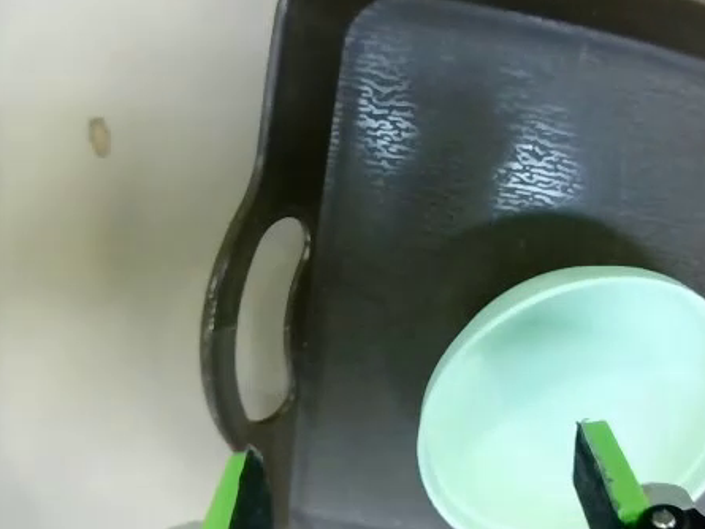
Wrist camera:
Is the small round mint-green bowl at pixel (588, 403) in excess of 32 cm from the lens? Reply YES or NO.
NO.
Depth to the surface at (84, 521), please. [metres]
0.252 m.
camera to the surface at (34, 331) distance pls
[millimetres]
215 mm.
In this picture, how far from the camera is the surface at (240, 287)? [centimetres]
18.8 cm.
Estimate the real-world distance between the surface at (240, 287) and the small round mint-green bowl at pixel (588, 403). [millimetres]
133 mm.
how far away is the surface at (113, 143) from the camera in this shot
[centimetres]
19.1 cm.
